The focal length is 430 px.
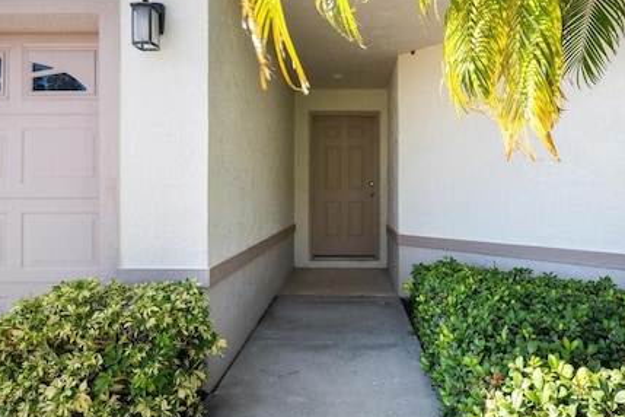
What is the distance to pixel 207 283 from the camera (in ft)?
9.77

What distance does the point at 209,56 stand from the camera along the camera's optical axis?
115 inches

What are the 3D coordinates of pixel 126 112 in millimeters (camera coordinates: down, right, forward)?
(-645, -1228, 2952)

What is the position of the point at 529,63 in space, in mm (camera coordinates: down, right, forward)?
(-663, 994, 1842)

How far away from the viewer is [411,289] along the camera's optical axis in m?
4.16

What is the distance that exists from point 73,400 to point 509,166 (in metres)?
3.88

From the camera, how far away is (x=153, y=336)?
243 cm

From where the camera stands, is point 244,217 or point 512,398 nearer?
point 512,398

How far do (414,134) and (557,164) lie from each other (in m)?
1.64

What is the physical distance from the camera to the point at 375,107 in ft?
22.0

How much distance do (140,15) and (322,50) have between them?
8.16 ft

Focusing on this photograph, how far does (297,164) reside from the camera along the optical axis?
22.8 ft

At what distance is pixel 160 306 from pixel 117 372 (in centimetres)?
37

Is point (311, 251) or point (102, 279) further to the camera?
point (311, 251)

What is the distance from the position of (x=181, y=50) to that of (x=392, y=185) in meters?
3.39

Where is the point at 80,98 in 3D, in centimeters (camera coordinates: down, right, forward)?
(-81, -167, 325)

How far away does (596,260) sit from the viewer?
139 inches

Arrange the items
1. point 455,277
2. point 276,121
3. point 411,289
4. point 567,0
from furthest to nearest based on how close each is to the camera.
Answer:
point 276,121 > point 411,289 > point 455,277 > point 567,0

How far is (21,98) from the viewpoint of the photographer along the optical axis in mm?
3289

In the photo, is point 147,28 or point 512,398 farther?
point 147,28

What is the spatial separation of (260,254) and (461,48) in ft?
10.1

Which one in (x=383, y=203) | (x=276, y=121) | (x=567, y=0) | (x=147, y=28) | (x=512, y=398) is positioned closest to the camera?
(x=512, y=398)

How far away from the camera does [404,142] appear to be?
196 inches
